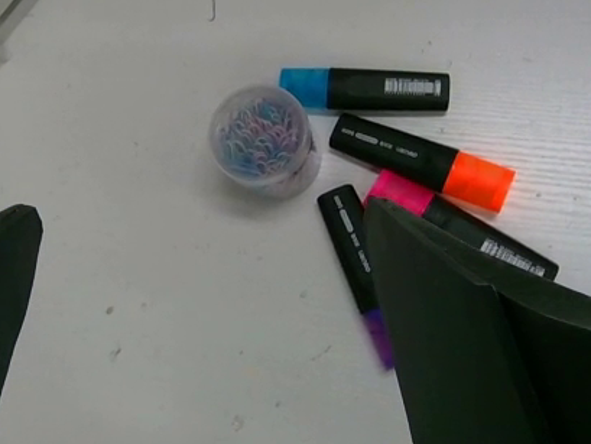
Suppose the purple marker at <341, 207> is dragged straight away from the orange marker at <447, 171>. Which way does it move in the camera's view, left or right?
left
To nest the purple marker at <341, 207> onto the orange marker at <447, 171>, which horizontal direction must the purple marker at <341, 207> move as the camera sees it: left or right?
right
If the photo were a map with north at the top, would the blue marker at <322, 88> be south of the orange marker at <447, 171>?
no
